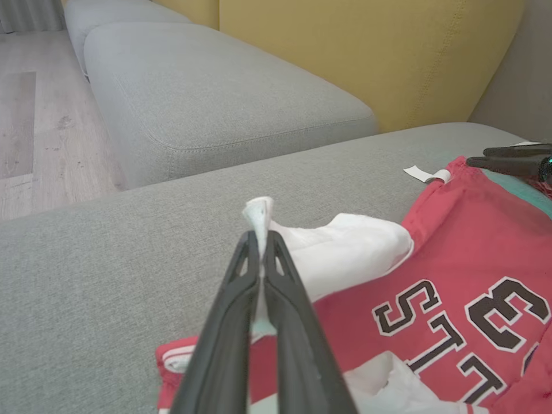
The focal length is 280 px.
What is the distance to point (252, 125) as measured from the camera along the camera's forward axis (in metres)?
0.54

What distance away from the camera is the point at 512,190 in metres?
0.36

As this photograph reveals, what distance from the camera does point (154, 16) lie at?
133.2 cm

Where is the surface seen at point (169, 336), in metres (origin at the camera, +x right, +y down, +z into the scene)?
(-0.071, 0.087, 0.180)

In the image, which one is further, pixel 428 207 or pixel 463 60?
pixel 463 60

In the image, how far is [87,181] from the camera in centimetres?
87.9

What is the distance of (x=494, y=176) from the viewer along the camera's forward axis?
38.2cm

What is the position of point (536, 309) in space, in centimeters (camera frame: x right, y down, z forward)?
(21.4, 8.4, 22.8)

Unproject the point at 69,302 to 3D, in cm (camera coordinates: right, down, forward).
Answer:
(-15.1, 7.0, 19.2)

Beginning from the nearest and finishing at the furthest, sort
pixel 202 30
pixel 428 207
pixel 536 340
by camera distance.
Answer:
pixel 536 340 → pixel 428 207 → pixel 202 30

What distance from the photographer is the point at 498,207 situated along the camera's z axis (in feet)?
1.07

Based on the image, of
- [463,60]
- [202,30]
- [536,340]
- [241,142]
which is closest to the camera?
[536,340]

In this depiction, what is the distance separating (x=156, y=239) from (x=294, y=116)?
42.5 centimetres

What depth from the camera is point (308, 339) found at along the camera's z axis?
0.212ft

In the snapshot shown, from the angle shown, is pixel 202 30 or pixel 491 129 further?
pixel 202 30

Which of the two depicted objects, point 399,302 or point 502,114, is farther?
point 502,114

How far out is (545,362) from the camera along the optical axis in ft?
0.63

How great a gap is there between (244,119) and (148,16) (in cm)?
120.1

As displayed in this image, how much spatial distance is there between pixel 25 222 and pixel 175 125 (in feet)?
0.97

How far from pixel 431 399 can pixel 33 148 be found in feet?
4.38

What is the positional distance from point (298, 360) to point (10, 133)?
1495 mm

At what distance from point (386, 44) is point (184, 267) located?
28.84 inches

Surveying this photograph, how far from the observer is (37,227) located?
25.3cm
